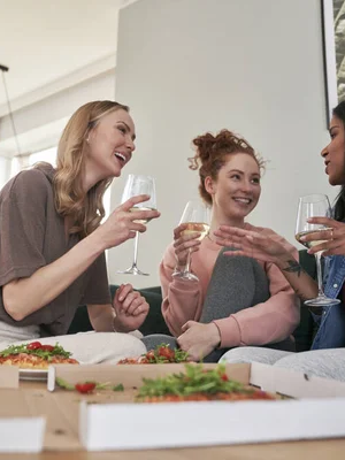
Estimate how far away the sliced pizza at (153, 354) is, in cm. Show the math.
Edges: (118, 362), (188, 360)
Real span ≈ 13.4 cm
Span in the image = √((188 − 118)² + (362 − 360)²) = 70 px
Focal length ≈ 520 px
Distance from the camera = focal length × real span / span in the image = 520 × 13.4 / 70 = 99.5 cm
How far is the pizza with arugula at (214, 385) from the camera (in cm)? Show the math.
Edges: (136, 398), (274, 395)
Real span ≈ 14.2 cm
Span in the image = √((274 − 136)² + (398 − 395)²) = 138 px
Distance from the camera = focal length × real span / span in the image = 520 × 14.2 / 138 = 53.5 cm
